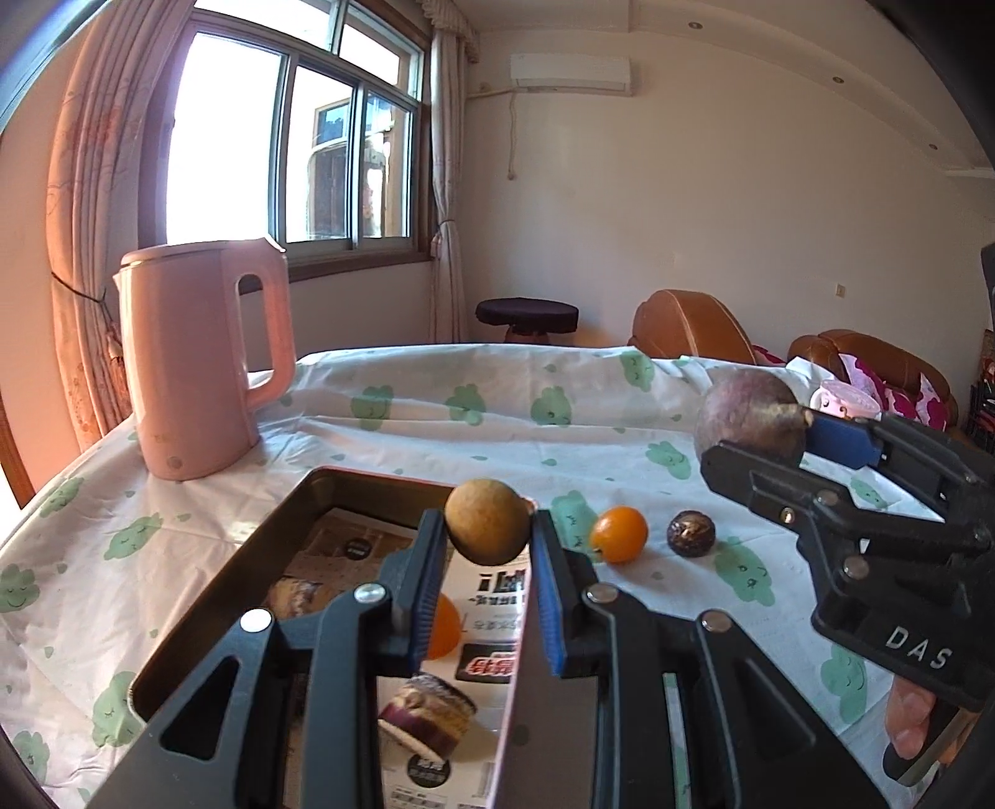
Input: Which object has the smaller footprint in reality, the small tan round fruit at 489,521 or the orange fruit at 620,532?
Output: the small tan round fruit
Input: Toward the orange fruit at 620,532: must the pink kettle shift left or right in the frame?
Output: right
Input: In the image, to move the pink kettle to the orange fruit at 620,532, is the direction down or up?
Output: down
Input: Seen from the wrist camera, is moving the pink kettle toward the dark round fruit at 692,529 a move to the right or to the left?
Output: right
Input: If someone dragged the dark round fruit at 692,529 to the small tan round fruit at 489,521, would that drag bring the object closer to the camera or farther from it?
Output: closer
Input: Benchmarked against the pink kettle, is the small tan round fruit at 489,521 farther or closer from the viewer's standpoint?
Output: closer
